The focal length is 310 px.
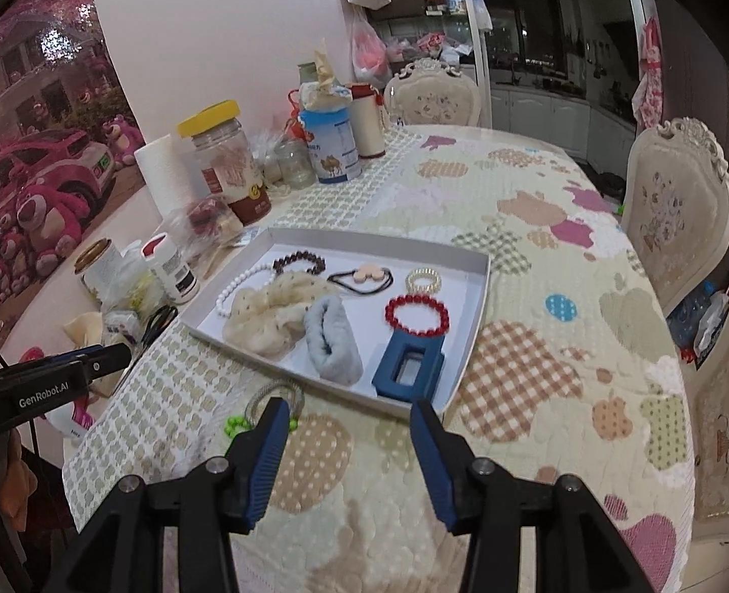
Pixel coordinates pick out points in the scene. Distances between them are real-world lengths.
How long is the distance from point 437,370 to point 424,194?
0.383 metres

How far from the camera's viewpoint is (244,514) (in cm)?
5.8

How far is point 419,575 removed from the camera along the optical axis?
0.489ft

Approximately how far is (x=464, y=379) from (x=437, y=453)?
0.645 ft

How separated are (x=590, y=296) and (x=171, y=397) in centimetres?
52.2

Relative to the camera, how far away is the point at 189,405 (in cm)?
28.7

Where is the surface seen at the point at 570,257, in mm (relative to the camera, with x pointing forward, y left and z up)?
(360, -287, 60)

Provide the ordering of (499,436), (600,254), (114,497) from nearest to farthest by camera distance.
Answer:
(114,497)
(499,436)
(600,254)

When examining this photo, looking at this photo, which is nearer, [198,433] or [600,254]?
[198,433]

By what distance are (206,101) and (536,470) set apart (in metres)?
0.862

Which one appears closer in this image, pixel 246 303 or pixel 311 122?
pixel 246 303

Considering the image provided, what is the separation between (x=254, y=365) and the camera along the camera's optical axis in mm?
317

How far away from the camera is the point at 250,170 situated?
53.8 centimetres

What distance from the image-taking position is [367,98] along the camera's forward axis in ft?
2.010

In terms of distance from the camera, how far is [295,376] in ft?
0.907

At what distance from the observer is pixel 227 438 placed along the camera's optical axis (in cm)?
25.5

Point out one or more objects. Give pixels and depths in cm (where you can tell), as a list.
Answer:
- red bead bracelet (416, 314)
- paper roll (163, 175): 45.3 cm
- quilted cloth (537, 385): 24.5 cm
- grey scrunchie (332, 344): 26.4 cm
- white tray (479, 304)
- blue hair clip (408, 367): 27.3 cm

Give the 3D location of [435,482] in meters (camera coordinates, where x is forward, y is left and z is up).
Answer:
(0.080, -0.022, -0.055)
